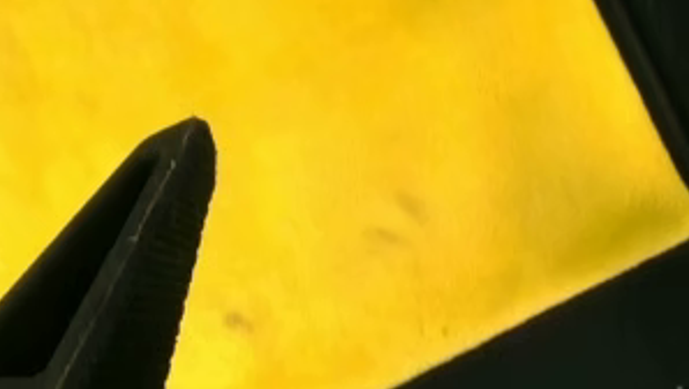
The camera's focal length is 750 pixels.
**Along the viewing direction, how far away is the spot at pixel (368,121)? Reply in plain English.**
The spot at pixel (368,121) lies at roughly 27.9 cm from the camera.

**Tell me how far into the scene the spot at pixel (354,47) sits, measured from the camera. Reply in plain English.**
Relative to the camera, the spot at pixel (354,47) sits at a depth of 27.6 cm.

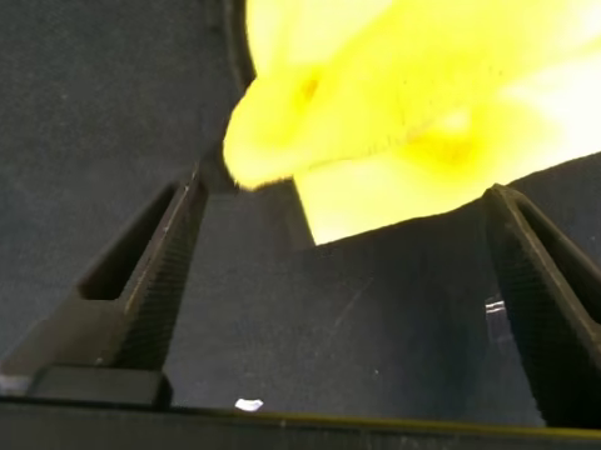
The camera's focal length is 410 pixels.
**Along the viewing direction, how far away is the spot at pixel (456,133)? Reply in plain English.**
The spot at pixel (456,133) lies at roughly 17.6 cm from the camera.

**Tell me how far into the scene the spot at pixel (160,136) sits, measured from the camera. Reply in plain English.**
Relative to the camera, the spot at pixel (160,136) sits at a depth of 18.3 cm.

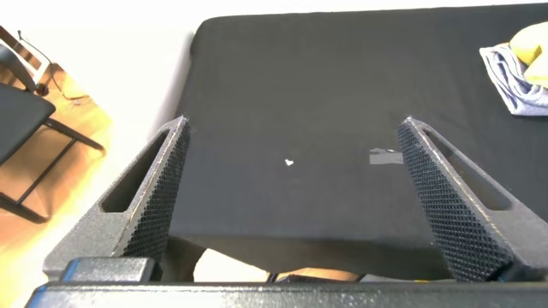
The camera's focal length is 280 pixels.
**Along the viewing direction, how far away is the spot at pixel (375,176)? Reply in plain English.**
The spot at pixel (375,176) lies at roughly 49.6 cm from the camera.

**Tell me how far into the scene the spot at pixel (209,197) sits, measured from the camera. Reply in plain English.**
Relative to the camera, the spot at pixel (209,197) sits at a depth of 50.7 cm.

